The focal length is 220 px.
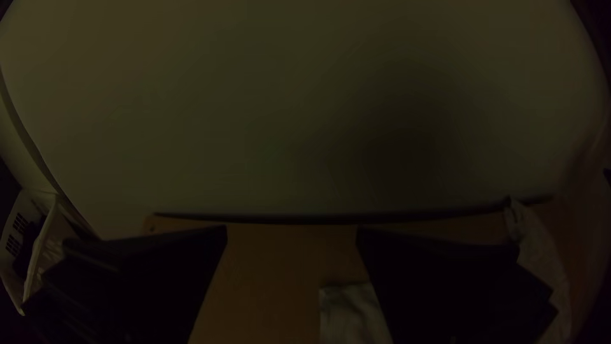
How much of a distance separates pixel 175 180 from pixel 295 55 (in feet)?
0.796

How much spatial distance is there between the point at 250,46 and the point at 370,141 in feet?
0.550

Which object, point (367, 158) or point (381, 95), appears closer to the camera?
point (381, 95)

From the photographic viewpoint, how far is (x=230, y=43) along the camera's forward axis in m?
0.166

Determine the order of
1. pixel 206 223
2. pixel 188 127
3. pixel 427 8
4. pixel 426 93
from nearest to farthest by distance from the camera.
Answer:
pixel 427 8
pixel 426 93
pixel 188 127
pixel 206 223

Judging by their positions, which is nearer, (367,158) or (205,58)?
(205,58)

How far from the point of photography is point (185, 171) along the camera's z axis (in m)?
0.282

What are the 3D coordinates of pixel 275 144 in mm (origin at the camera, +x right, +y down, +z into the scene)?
(-19, -34, 253)

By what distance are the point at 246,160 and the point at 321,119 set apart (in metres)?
0.104

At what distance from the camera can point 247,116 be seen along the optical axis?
22.4 centimetres

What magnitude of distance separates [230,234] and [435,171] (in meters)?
0.317

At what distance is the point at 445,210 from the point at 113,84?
1.812 ft

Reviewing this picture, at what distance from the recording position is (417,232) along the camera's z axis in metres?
0.290

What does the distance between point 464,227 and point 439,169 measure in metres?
0.127

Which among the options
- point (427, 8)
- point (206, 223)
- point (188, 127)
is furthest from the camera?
point (206, 223)

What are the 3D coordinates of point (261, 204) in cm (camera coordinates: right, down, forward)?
(-4.5, 4.4, 32.6)

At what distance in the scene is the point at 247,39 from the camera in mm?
164

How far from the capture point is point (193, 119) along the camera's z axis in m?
0.225

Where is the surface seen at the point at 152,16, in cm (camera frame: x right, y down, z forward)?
(-13.1, -14.9, 13.5)

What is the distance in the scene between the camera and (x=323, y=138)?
0.806 ft

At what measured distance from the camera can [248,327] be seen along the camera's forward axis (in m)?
0.213

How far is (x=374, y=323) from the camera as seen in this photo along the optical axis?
0.207 metres

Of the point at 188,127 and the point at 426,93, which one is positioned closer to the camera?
the point at 426,93
